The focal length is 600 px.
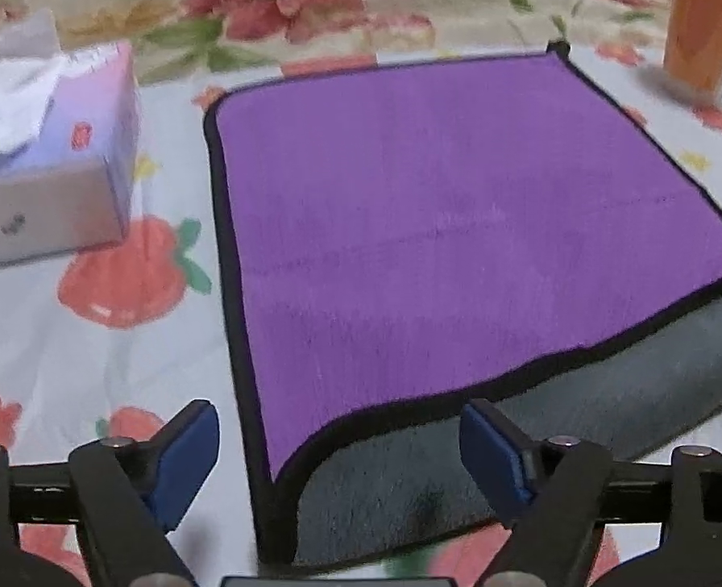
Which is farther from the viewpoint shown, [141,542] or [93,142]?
[93,142]

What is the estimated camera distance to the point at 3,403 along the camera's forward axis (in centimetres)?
23.1

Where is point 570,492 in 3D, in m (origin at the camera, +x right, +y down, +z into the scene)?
(0.032, 0.030, 0.084)

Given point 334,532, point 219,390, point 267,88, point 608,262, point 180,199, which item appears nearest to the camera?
point 334,532

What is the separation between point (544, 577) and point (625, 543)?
16.3 cm

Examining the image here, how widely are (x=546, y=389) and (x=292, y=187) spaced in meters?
0.18

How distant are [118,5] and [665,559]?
767 mm

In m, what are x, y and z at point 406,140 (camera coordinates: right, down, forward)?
(0.029, -0.095, 0.367)

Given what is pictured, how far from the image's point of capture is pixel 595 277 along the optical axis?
0.29 m

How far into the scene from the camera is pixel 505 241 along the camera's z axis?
30.5 centimetres

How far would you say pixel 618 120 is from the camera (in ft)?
1.30

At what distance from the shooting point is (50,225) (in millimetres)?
284

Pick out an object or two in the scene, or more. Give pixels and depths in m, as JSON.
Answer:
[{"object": "towel", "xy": [440, 231], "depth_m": 0.308}]

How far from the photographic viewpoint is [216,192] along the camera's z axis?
32.9 centimetres

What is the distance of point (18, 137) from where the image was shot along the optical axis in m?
0.27

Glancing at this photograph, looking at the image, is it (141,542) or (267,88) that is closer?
(141,542)

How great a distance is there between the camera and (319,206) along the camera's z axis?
32.0 cm

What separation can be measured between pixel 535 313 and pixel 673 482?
193 mm
